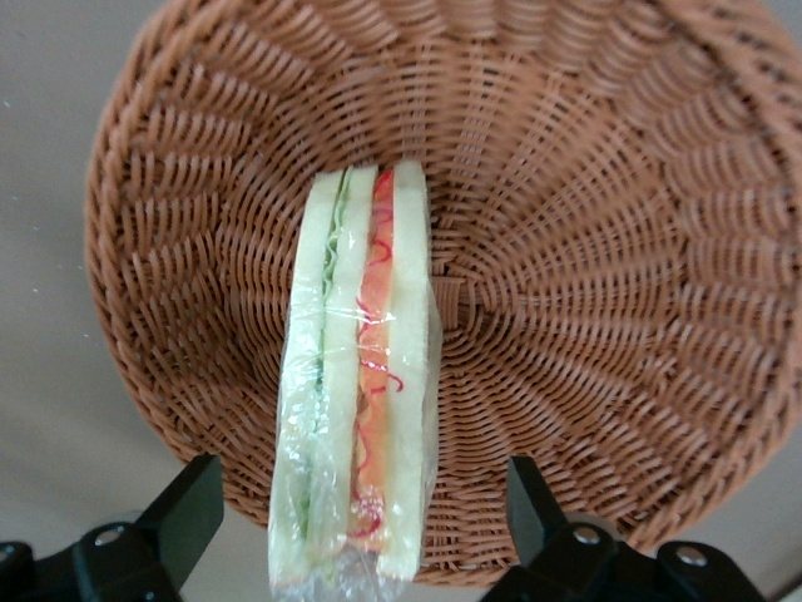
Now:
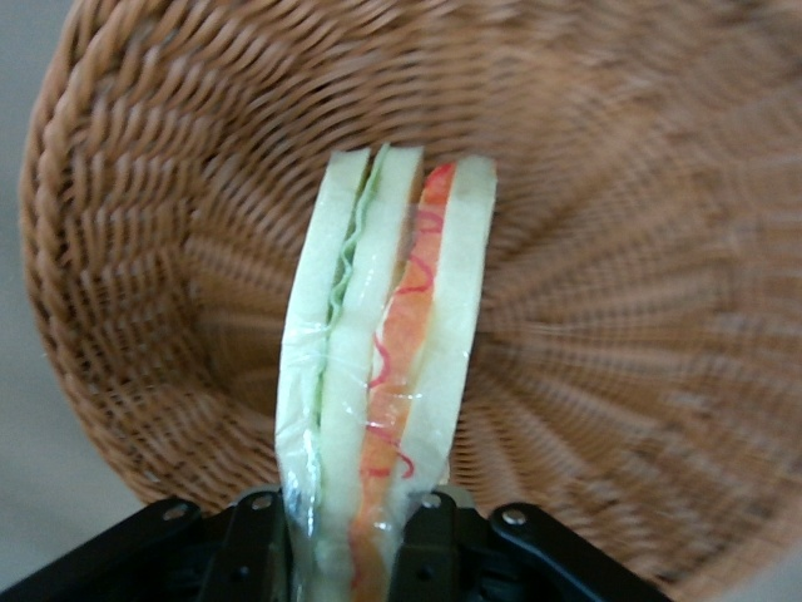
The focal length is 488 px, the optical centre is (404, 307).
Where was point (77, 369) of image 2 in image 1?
[127, 339]
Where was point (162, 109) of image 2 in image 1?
[203, 115]
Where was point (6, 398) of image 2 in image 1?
[52, 376]
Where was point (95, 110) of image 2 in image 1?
[152, 117]
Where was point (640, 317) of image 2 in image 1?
[612, 290]
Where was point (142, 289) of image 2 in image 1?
[180, 270]
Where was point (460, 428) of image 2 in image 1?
[456, 390]
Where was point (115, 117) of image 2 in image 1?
[167, 121]
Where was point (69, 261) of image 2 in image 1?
[123, 244]
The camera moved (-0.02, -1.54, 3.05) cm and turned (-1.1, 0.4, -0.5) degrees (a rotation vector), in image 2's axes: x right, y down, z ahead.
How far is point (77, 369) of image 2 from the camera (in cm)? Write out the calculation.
Match in image 1: (127, 339)
Lens distortion: small
Without the rotation = (127, 339) rotated by (1.1, -0.4, 0.5) degrees = (123, 327)
Shift in x = 123 − 77 = 46 px
Pixels from centre = 123 − 404 = -281 px
Depth = (focal length × move right − pixels from centre × move ahead) / shift = (488 × (-0.02) − (-281) × 3.05) / 46 = (-9.76 − (-857.05)) / 46 = 847.29 / 46 = 18.4 cm
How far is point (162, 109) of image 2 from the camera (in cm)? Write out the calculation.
Match in image 1: (203, 115)
Lens distortion: small
Without the rotation = (203, 115) rotated by (1.1, -0.4, 0.5) degrees = (199, 102)
Shift in x = 199 − 162 = 37 px
Pixels from centre = 199 − 404 = -205 px
Depth = (focal length × move right − pixels from centre × move ahead) / shift = (488 × (-0.02) − (-205) × 3.05) / 37 = (-9.76 − (-625.25)) / 37 = 615.49 / 37 = 16.6 cm
